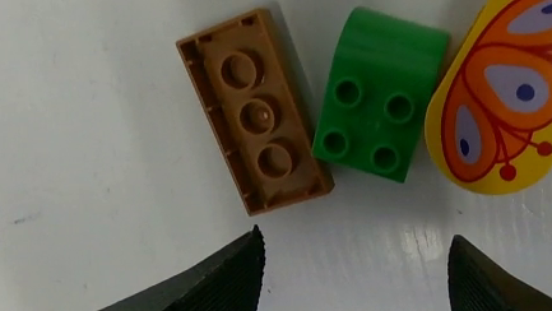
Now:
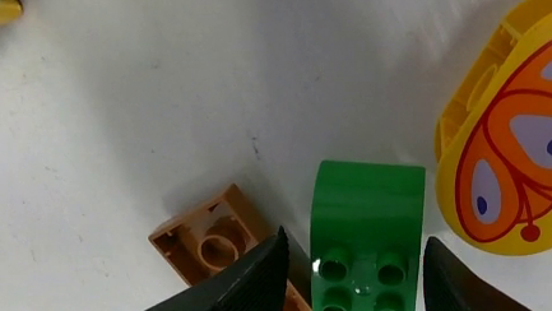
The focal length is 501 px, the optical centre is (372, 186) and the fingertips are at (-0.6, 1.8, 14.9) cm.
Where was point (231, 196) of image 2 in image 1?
[265, 17]
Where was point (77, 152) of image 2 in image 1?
out of view
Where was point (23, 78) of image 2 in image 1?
out of view
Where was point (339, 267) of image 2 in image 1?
[353, 89]
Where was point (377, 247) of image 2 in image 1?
[392, 88]
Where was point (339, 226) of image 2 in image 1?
[360, 66]
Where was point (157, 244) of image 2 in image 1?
[182, 50]
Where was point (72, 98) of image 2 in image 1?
out of view
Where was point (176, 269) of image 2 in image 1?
[194, 83]
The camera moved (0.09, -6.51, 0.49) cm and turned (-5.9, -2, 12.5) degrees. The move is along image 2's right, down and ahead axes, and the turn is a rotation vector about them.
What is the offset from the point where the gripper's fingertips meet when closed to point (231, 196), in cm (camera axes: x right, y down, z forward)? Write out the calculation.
Same point in image 1: (265, 17)
Lens distortion: small
Corrected for the turn = (265, 17) rotated by (5.9, 2, -12.5) degrees = (239, -14)
Parallax in y = -14 - 196 = -210 px
Pixels from centre = -14 - 186 = -200 px
Depth = (focal length * move down - pixels from centre * move ahead) / parallax = (501 * (-6.51) - (-200) * 0.49) / (-210) = (-3261.51 - (-98)) / (-210) = -3163.51 / (-210) = 15.1 cm
Right of the camera = (x - centre x) * depth / focal length = (231 - 372) * 15.1 / 501 = -4.2 cm
Down from the camera = (y - centre y) * depth / focal length = (196 - 186) * 15.1 / 501 = 0.3 cm
Offset = (right, down, depth) - fingertips = (-4.2, 0.3, 15.1) - (-0.6, 1.8, 14.9) = (-3.6, -1.5, 0.2) cm
Between the fingers? maybe
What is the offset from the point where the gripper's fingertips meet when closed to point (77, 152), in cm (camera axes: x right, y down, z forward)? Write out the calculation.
Same point in image 1: out of view, so can't triangulate
Depth: about 15.7 cm
Right of the camera: about -9.4 cm
Down from the camera: about -1.1 cm
Offset = (right, down, depth) - fingertips = (-9.4, -1.1, 15.7) - (-0.6, 1.8, 14.9) = (-8.8, -2.9, 0.8) cm
Between the fingers? no
